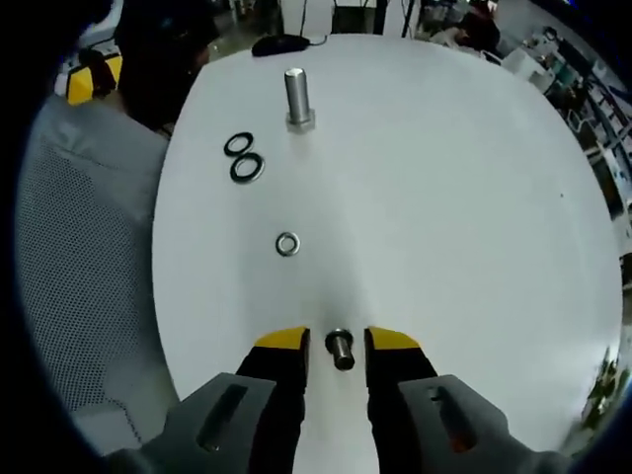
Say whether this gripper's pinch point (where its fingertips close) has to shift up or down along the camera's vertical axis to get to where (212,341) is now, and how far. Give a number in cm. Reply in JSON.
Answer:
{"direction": "down", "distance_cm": 3.4}

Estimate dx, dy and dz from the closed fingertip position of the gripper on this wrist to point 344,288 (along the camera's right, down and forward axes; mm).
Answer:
(1, -15, 28)

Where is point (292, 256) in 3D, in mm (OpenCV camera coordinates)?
(-28, 16, 163)

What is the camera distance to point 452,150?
19.8cm

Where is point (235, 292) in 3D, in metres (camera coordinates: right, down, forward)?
(-0.075, 0.046, 0.154)

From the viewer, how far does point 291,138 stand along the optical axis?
0.653 ft

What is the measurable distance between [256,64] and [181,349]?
1.437 ft

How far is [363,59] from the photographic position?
26.3cm

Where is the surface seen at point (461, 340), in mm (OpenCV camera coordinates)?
(118, 92, 139)

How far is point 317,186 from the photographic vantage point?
0.181 meters

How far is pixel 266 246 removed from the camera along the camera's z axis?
0.542 ft

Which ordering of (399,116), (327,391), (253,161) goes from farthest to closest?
(399,116), (253,161), (327,391)

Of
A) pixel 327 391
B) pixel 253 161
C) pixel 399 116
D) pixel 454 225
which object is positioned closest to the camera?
pixel 327 391

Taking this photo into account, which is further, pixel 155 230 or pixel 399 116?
pixel 399 116

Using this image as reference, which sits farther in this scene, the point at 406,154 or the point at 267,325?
the point at 406,154

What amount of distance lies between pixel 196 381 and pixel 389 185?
0.851 feet

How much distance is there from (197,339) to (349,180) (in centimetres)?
20.0

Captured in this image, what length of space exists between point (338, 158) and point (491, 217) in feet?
0.575

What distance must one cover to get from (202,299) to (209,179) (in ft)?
0.397

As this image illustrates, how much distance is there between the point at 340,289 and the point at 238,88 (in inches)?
12.53

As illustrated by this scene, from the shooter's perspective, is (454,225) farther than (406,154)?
No

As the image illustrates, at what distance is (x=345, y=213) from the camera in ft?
0.568

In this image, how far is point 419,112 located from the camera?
8.53 inches

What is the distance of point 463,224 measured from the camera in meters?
0.171

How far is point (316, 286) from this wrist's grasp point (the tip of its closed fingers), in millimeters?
38

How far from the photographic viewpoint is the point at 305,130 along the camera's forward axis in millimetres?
199

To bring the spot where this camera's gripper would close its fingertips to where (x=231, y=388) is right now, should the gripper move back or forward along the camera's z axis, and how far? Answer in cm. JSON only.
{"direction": "back", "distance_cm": 7.4}
